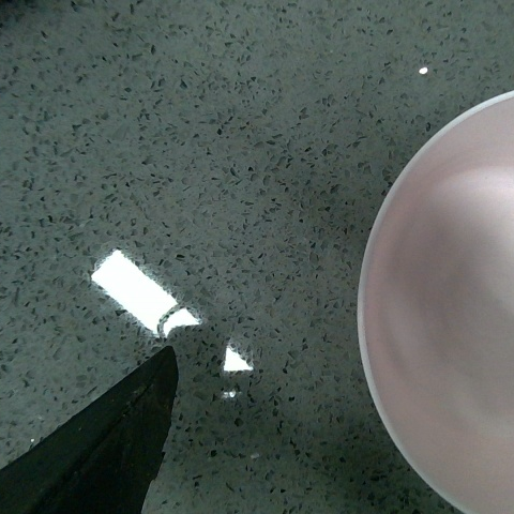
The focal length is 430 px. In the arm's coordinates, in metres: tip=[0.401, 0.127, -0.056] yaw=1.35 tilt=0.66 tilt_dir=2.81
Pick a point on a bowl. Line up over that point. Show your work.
Bowl: pixel (510, 245)
Spot straight below the gripper: (322, 345)
Gap right in the image ≈ 0.066 m
Gap up in the image ≈ 0.035 m
Image right, in the arm's axes = (cos(yaw), sin(yaw)) = (cos(1.35), sin(1.35)) = (0.219, 0.976)
Image up, in the arm's axes = (-sin(yaw), cos(yaw)) = (-0.976, 0.219)
Move = gap right × image right + gap up × image up = 0.066 × (0.219, 0.976) + 0.035 × (-0.976, 0.219) = (-0.020, 0.072) m
Goal = tip + move = (0.401, 0.127) + (-0.020, 0.072) = (0.381, 0.199) m
Length of the move = √((-0.020)² + 0.072²) = 0.075 m
Lined up before the move (within 0.02 m)? 0.075 ≥ 0.02, so no
